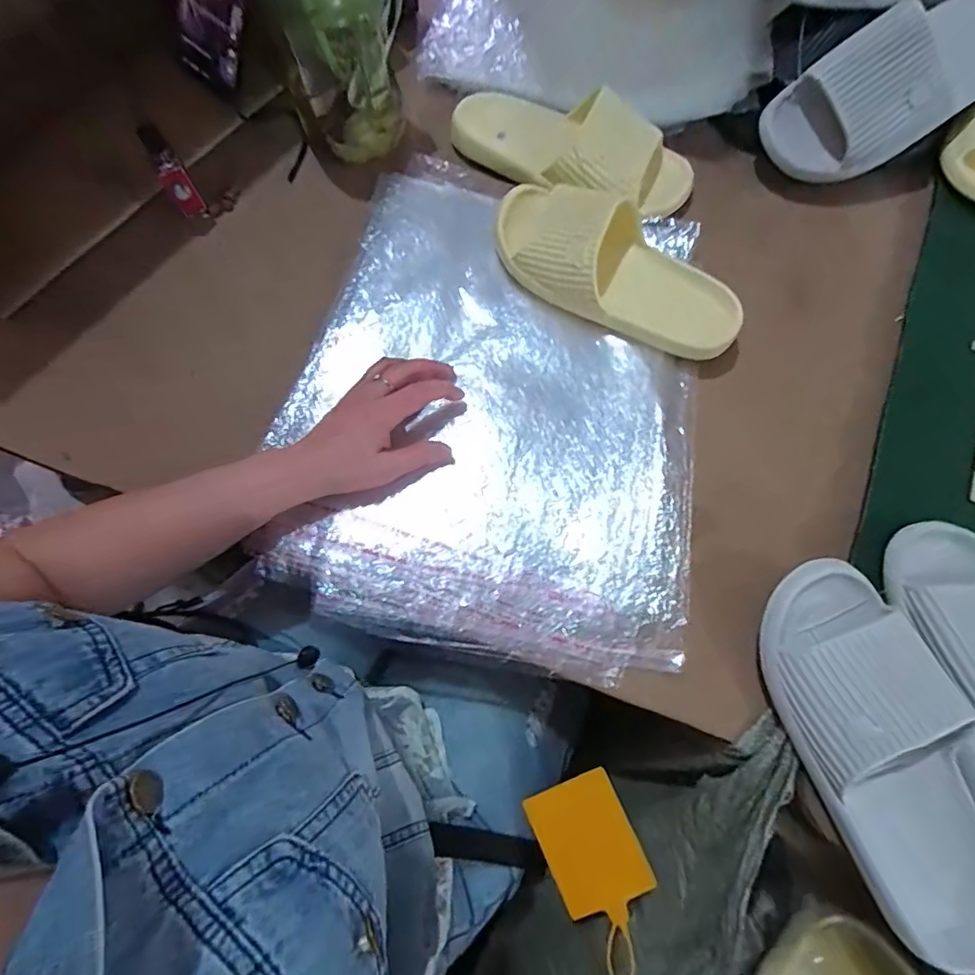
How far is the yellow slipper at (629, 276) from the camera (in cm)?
49.5
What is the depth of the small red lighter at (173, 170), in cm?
50.3
